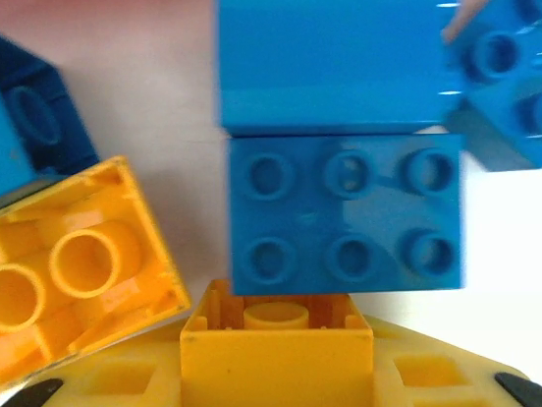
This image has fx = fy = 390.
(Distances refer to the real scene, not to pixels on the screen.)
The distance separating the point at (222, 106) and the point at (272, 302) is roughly 0.041 meters.
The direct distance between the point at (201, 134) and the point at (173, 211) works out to 0.020 meters.
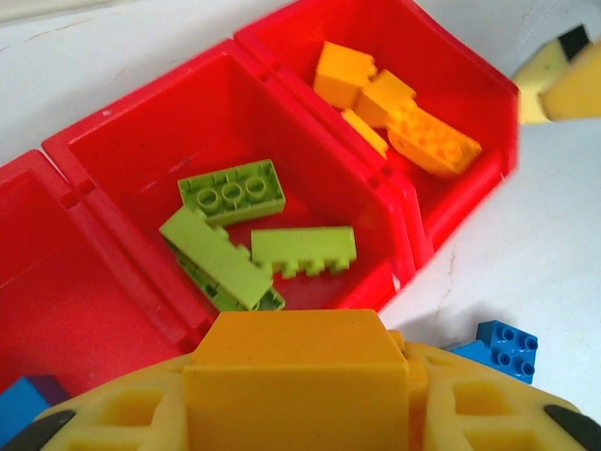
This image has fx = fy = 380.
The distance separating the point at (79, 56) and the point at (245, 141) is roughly 0.154 meters.
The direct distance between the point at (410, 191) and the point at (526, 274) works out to 0.149 meters.
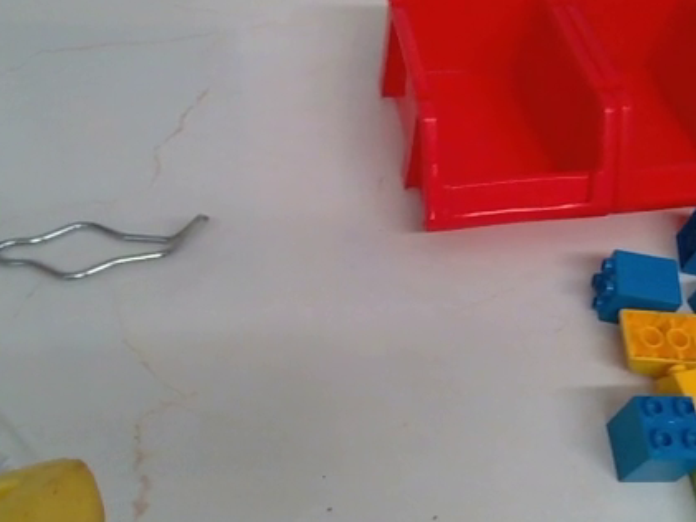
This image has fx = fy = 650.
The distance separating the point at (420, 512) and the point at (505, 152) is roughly 0.251 meters.
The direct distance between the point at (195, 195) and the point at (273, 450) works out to 0.172 meters.
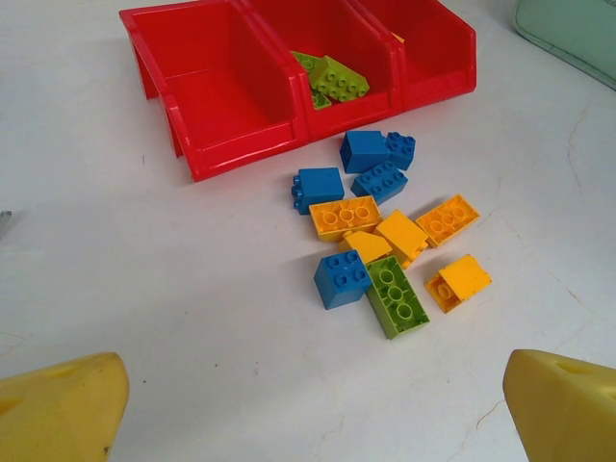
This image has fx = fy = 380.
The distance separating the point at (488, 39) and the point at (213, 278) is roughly 0.561 meters.
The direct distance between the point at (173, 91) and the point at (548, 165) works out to 0.447 meters.
